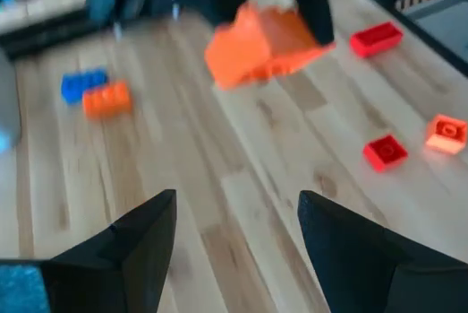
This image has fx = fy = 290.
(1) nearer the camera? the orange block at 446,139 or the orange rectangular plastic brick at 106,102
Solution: The orange block
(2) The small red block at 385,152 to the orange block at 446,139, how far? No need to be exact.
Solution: About 3 inches
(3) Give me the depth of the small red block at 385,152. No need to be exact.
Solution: About 12 inches
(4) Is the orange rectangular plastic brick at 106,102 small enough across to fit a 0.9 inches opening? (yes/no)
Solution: No
